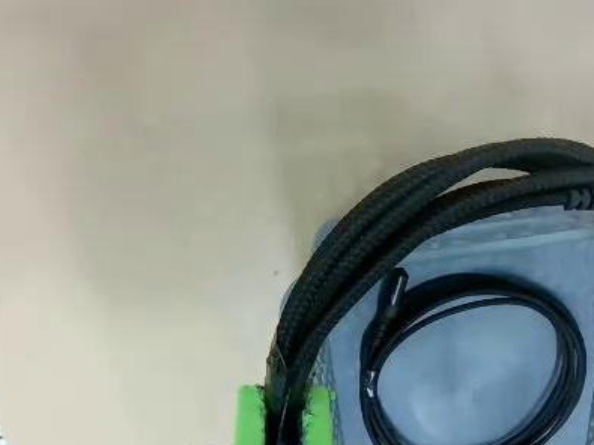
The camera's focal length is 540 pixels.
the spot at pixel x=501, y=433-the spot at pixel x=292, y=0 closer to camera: the spot at pixel x=292, y=0
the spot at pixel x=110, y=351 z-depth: 38.3 centimetres
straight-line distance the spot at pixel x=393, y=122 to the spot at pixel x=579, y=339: 20.2 centimetres
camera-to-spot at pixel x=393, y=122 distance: 33.3 centimetres
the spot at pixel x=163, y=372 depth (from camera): 38.5 centimetres
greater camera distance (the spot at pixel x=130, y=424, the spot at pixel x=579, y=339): the spot at pixel x=130, y=424
